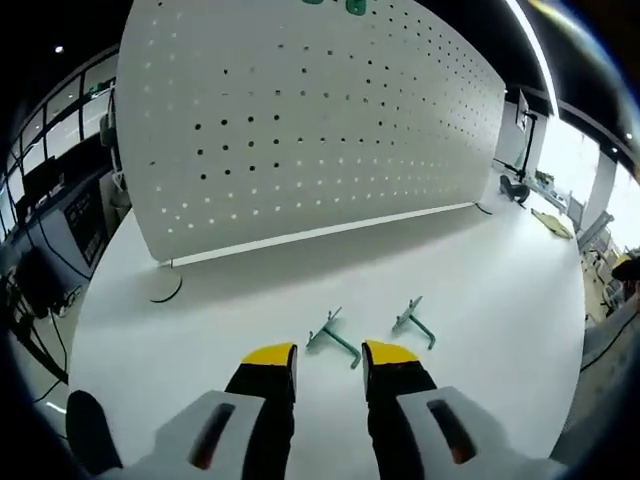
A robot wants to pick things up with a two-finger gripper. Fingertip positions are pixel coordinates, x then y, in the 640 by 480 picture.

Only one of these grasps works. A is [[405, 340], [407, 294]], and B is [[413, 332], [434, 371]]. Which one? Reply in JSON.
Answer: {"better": "A", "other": "misses"}

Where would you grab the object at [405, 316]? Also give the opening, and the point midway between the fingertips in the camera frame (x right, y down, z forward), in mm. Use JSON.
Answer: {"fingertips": [[388, 349], [428, 294]], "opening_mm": 84, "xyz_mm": [81, 70, 179]}

